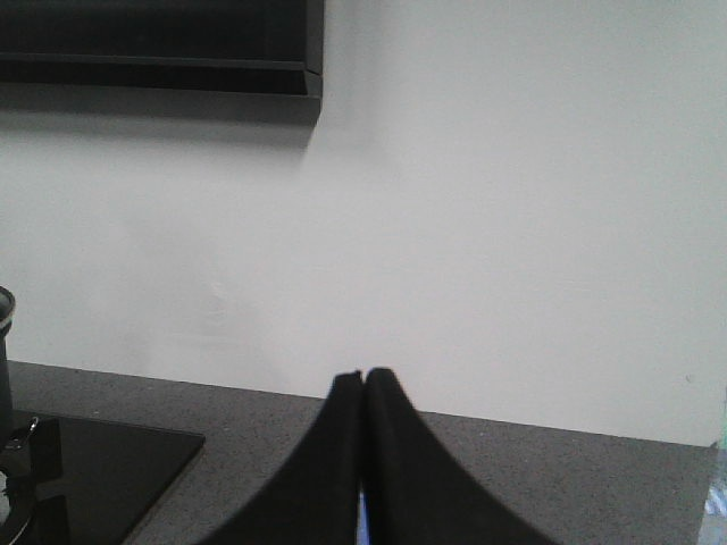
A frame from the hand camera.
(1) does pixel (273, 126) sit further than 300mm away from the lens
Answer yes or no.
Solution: yes
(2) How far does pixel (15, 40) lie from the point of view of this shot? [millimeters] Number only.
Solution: 510
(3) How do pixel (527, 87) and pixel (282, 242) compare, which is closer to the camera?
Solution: pixel (527, 87)
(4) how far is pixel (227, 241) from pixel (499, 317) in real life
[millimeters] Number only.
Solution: 286
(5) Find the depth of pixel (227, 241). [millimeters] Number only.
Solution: 579
